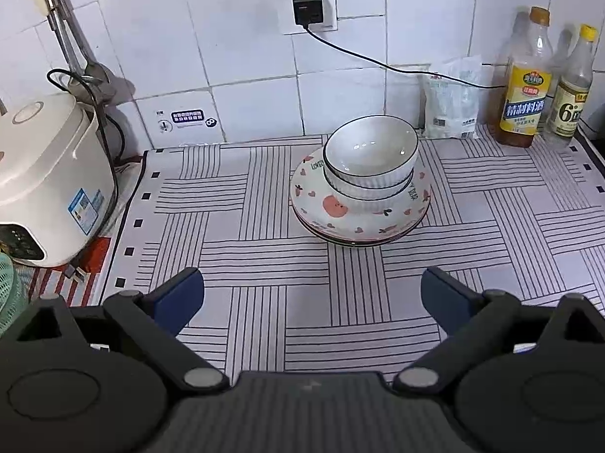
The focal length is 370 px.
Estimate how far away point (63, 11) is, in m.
0.459
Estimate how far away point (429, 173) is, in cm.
58.5
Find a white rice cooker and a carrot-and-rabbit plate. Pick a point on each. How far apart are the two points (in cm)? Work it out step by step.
White rice cooker: pixel (37, 178), depth ≈ 41.0 cm
Carrot-and-rabbit plate: pixel (329, 213), depth ≈ 51.8 cm
Difference in the image plane ≈ 41.0 cm
Depth difference = 51.8 - 41.0 = 10.8 cm
Straight-line distance = √(difference in the image plane² + depth difference²) = √(41.0² + 10.8²) = 42.4 cm
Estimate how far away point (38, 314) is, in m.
0.074
